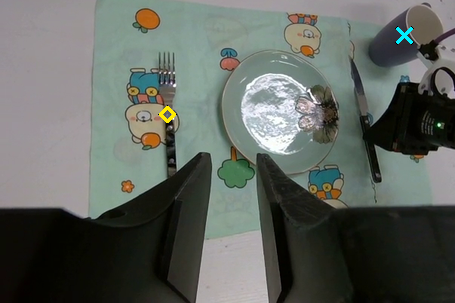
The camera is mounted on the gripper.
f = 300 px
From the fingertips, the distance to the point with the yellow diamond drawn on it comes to twenty-nine centimetres.
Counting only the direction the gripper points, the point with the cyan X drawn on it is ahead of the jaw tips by thirty-three centimetres.
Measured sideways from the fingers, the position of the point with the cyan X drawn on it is twenty-seven centimetres right.
